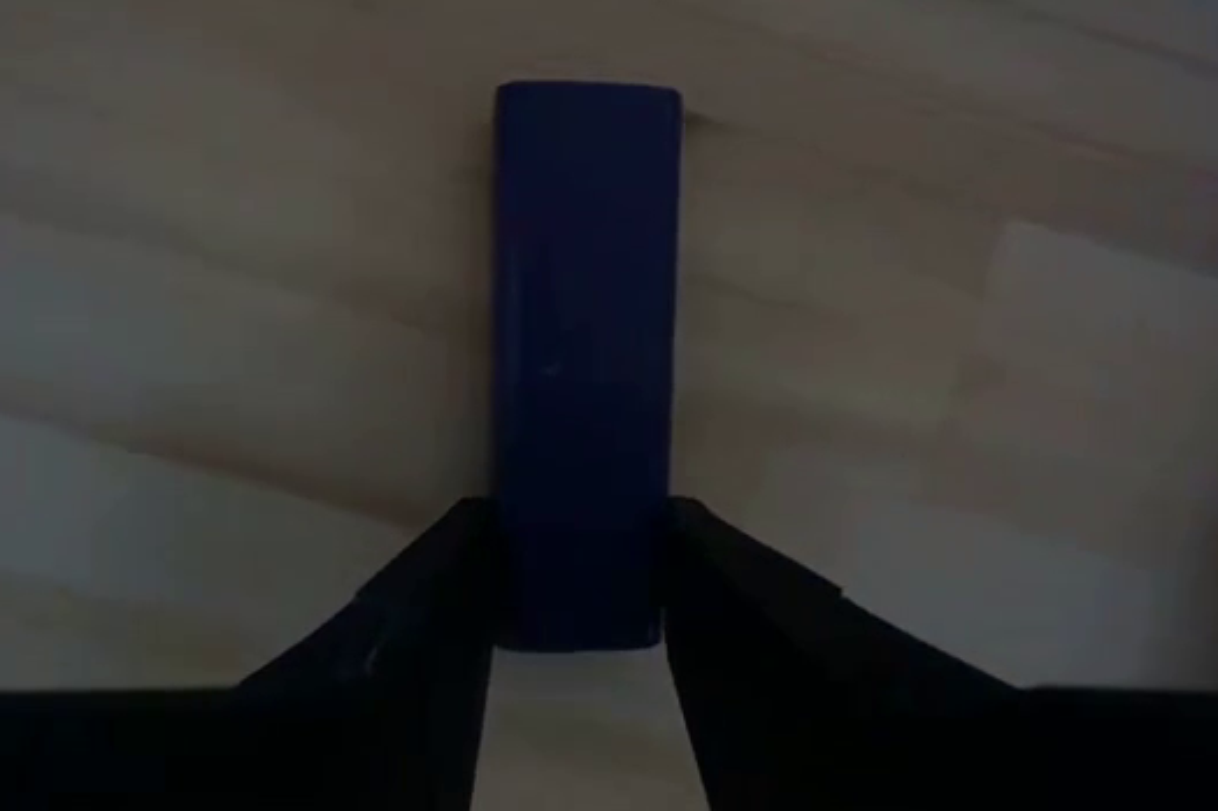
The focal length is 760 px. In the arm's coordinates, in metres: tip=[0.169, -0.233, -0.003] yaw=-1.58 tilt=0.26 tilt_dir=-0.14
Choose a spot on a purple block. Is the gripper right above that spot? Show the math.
Purple block: pixel (584, 356)
Going straight down, the gripper lands at: (579, 524)
Error right in the image ≈ -0.001 m
Error up in the image ≈ 0.025 m
Image right, in the arm's axes = (cos(yaw), sin(yaw)) = (cos(-1.58), sin(-1.58)) = (-0.009, -1.000)
Image up, in the arm's axes = (-sin(yaw), cos(yaw)) = (1.000, -0.009)
Move = error right × image right + error up × image up = -0.001 × (-0.009, -1.000) + 0.025 × (1.000, -0.009) = (0.025, 0.001) m
Target = tip + move = (0.169, -0.233) + (0.025, 0.001) = (0.194, -0.232) m
Distance to move = √(0.025² + 0.001²) = 0.025 m
Lined up (within 0.02 m)? 0.025 ≥ 0.02, so no
